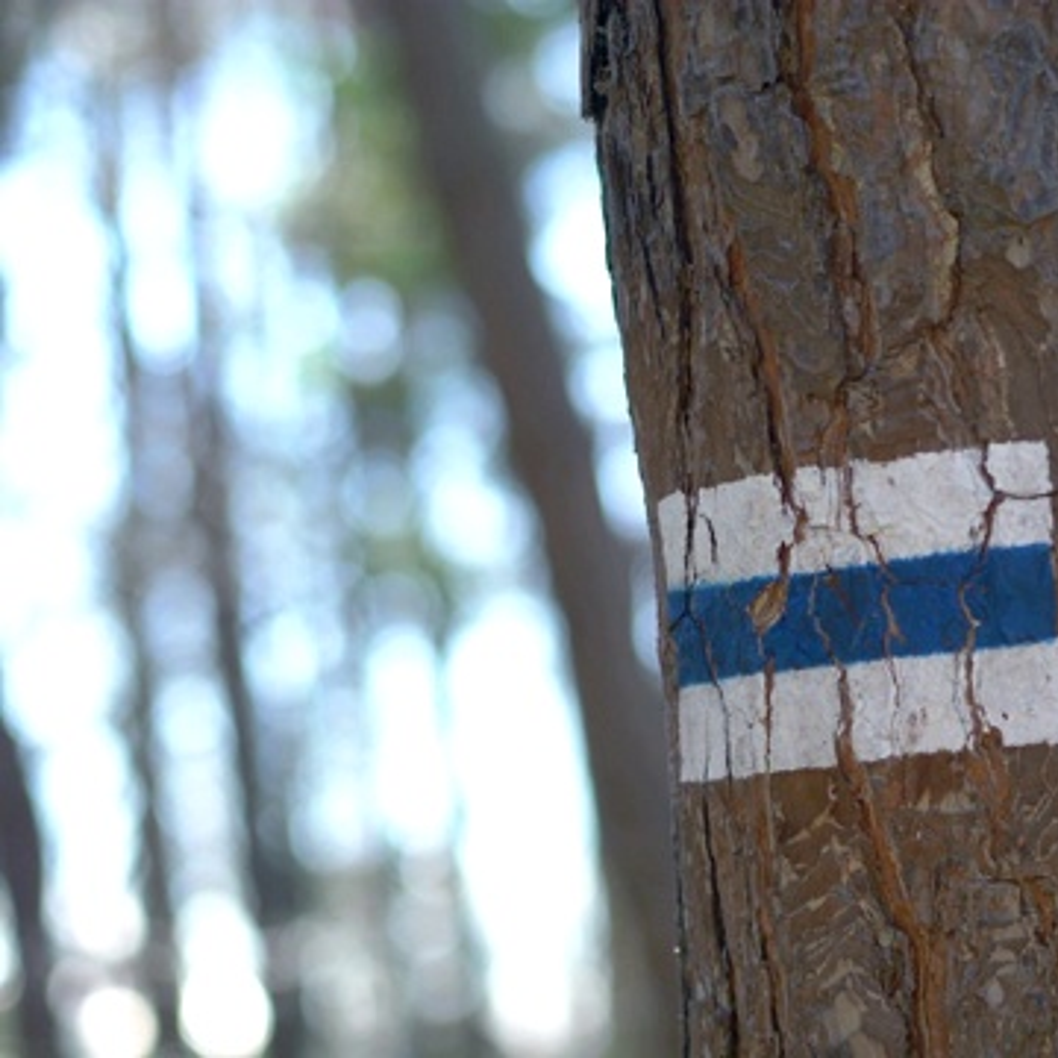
(1) How far off is the surface at 1024,830 from whoever took this picture?
Solution: 1073 mm
(2) Could you tell me how far apart the blue stripe @ 868,612 and the surface at 1024,830 really are?
Solution: 85 mm
(3) How much distance lies between the surface at 836,119 and the painted trail marker @ 865,612, point to point?
Solution: 156 mm
(4) Checking: how far is the blue stripe @ 868,612 from my camera right now?
Solution: 1096 mm
